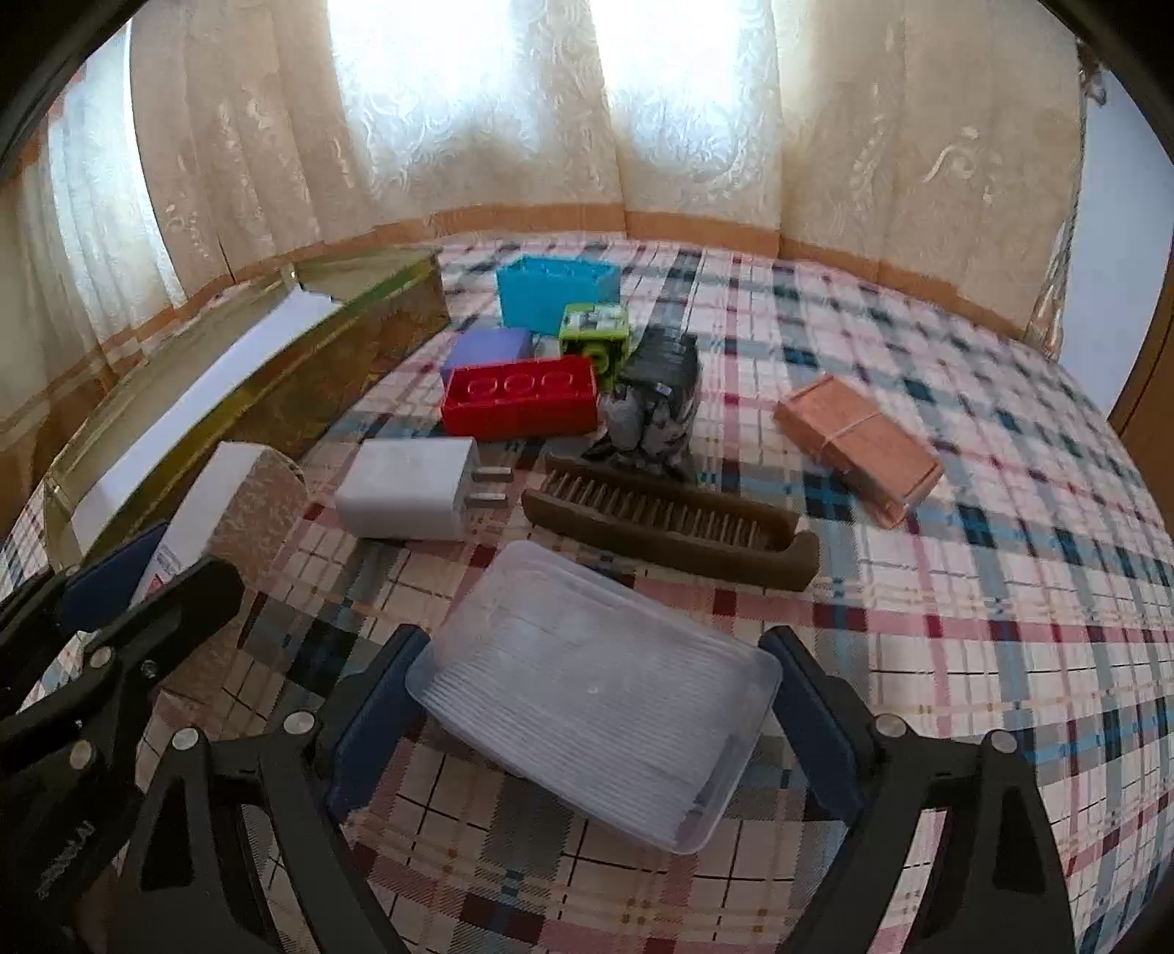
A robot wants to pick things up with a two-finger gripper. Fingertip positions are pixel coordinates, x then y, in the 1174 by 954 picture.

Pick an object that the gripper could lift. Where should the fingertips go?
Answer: [[583, 423], [718, 446]]

